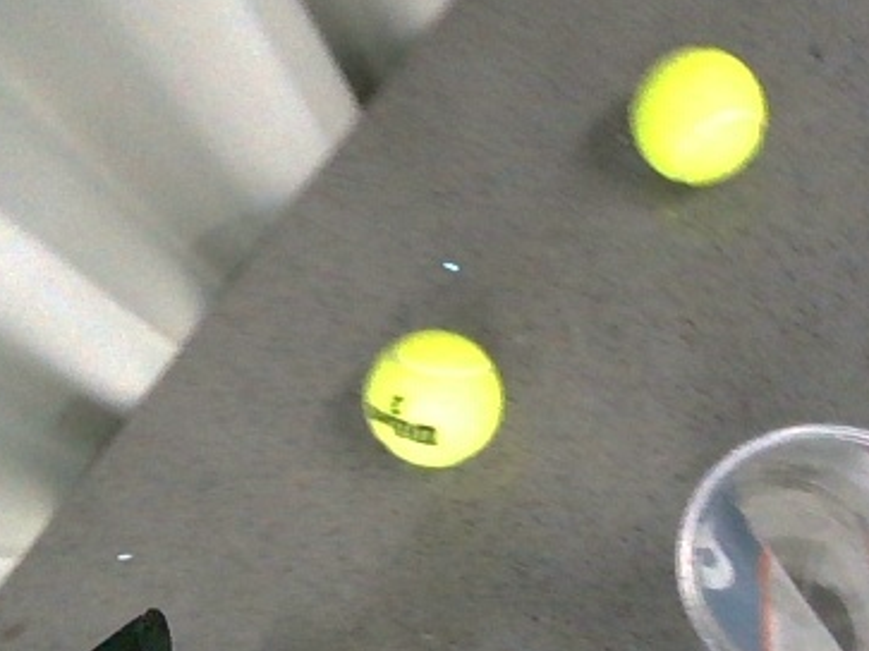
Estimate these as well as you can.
I'm curious how wide the tennis ball at pixel column 695, row 106 is. (Unit: cm) No need to be exact. Just the number.
7
what depth is the tennis ball at pixel column 695, row 106 at
(Unit: cm) No need to be exact. Just the number.
48
